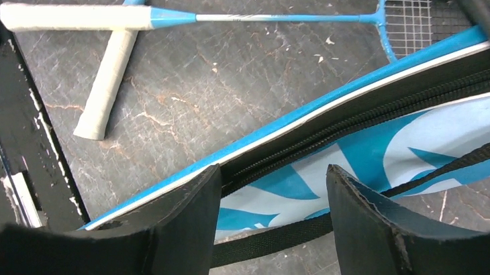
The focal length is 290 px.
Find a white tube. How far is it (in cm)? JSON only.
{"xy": [24, 17], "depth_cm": 31.1}
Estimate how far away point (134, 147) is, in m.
0.347
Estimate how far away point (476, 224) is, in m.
0.332
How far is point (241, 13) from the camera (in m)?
0.357
